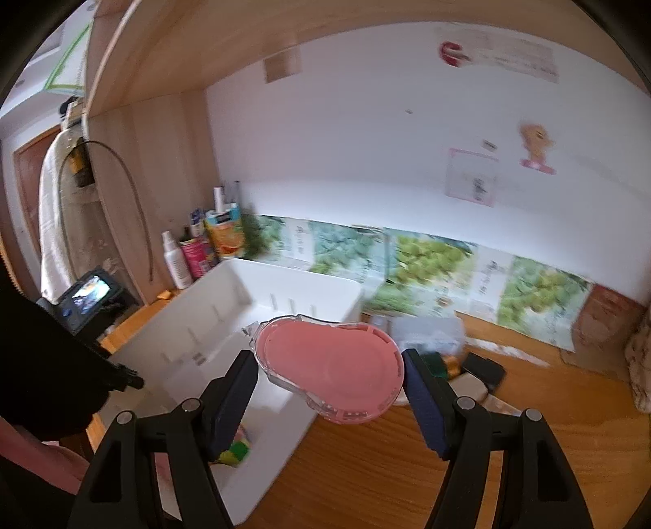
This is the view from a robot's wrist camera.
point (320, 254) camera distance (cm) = 51
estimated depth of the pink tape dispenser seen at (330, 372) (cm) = 10
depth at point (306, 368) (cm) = 10
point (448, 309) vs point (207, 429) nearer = point (207, 429)
